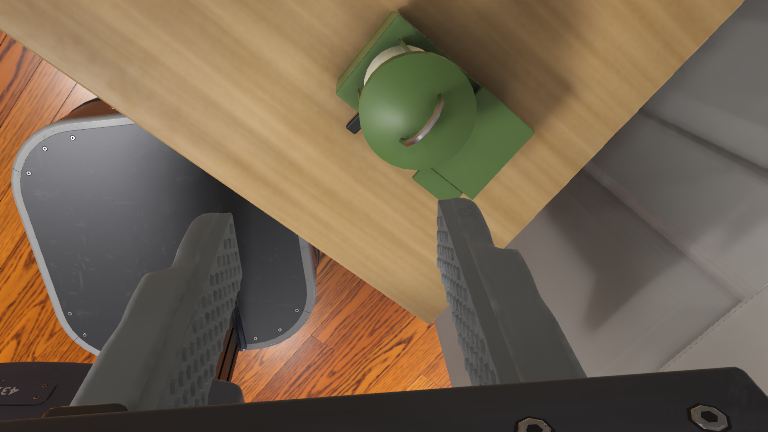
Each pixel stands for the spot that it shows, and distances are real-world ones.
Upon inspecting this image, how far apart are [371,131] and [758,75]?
0.610m

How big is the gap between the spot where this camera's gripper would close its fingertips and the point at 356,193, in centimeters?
34.2

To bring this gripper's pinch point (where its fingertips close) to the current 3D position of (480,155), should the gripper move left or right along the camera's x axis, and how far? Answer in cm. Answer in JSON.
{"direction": "right", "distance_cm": 8.1}

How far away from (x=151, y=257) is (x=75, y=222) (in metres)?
0.136

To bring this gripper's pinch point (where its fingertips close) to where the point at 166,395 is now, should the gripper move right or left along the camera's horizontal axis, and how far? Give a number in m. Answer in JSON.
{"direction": "left", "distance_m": 0.023}

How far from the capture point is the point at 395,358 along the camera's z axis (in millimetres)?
1485

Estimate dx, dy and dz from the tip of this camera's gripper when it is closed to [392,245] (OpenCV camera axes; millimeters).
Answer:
(20, 20, 362)

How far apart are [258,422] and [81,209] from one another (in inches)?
41.90

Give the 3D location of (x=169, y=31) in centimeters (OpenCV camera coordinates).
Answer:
(-15.9, -13.7, 44.3)

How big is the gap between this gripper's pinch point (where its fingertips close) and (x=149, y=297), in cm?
5.6

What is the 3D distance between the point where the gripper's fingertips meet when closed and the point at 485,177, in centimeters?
28.3

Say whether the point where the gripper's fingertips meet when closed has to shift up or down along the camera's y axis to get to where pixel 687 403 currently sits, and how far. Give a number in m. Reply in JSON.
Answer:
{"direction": "down", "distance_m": 0.017}

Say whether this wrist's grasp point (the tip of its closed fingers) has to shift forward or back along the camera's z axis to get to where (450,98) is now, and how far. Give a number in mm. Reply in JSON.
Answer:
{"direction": "forward", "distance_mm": 168}

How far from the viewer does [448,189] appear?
1.419 feet

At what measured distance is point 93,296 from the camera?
1.078 m

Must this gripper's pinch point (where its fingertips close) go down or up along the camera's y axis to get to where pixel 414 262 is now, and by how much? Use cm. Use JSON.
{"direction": "down", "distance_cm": 3.6}

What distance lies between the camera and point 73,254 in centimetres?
104.3

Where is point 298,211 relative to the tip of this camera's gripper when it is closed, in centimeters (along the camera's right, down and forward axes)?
(-6.0, -1.0, 34.3)

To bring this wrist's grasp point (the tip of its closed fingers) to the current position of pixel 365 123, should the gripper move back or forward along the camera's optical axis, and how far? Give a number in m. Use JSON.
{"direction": "forward", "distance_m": 0.178}

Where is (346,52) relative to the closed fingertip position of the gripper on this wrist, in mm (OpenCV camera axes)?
(-16, -131, 295)
